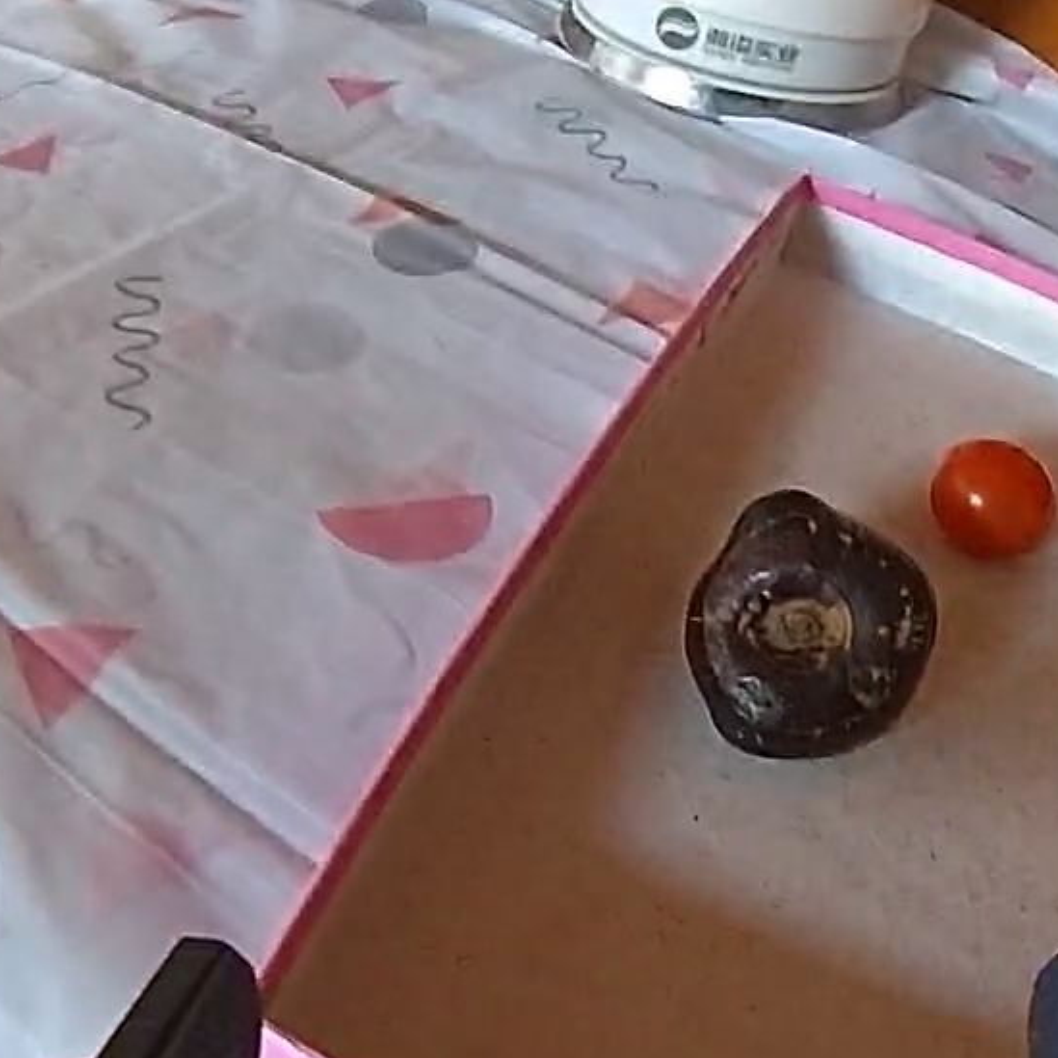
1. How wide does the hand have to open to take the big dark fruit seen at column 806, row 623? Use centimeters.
Roughly 4.5 cm.
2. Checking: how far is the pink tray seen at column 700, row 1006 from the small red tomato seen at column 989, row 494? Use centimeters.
I get 14.0 cm.
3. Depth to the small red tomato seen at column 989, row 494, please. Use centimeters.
It's about 26.5 cm away.
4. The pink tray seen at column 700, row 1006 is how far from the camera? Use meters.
That's 0.188 m.
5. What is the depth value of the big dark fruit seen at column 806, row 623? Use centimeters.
It's 21.6 cm away.
